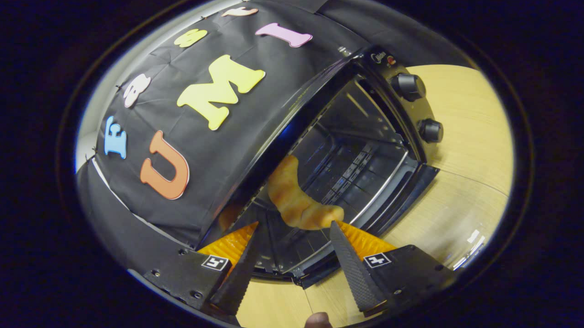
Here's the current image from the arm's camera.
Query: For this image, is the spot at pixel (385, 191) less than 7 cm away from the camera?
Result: No
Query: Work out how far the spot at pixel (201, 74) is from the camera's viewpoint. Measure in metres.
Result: The spot at pixel (201, 74) appears at a camera distance of 0.447 m.
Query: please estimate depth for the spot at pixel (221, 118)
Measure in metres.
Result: The depth of the spot at pixel (221, 118) is 0.524 m.
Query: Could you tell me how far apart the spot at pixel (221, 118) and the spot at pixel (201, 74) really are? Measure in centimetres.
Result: The spot at pixel (221, 118) and the spot at pixel (201, 74) sit about 29.2 cm from each other.
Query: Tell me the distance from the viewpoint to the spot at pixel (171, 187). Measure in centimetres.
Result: The camera is separated from the spot at pixel (171, 187) by 50.7 cm.
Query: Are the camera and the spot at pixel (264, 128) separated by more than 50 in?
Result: No
